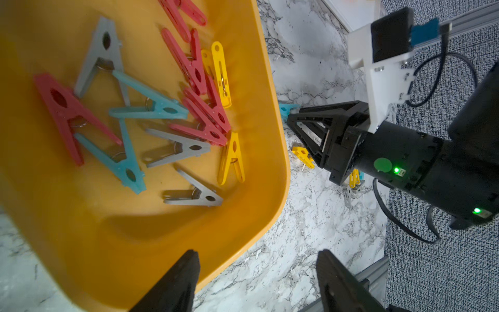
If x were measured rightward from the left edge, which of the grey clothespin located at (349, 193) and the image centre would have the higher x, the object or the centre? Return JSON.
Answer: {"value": "the object"}
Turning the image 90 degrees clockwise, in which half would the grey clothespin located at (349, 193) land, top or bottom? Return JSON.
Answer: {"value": "bottom"}
